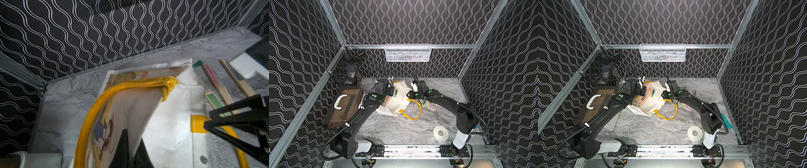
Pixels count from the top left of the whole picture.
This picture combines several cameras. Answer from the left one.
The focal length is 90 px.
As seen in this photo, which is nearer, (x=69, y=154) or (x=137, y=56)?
(x=69, y=154)

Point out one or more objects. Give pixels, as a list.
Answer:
- printed tote bag (126, 75)

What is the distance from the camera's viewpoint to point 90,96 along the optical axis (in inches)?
16.09

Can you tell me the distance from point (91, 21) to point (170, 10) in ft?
1.081

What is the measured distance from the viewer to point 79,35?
1.261 feet

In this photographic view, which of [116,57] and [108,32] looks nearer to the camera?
[108,32]

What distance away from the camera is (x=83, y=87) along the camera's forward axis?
0.435 metres

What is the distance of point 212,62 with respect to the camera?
0.428 m

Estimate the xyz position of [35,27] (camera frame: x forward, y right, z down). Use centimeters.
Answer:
(32.5, -33.9, -16.9)

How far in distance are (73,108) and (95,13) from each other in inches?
14.22

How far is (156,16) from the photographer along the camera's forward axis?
0.404 m

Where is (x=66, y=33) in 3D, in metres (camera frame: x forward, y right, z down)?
(0.366, -0.259, -0.167)

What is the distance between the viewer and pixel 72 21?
0.344m

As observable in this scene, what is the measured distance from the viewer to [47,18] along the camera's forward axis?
31.8cm

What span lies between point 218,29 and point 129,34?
53.5cm

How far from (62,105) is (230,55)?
0.784 meters

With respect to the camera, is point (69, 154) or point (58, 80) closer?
point (69, 154)

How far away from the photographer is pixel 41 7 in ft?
0.968
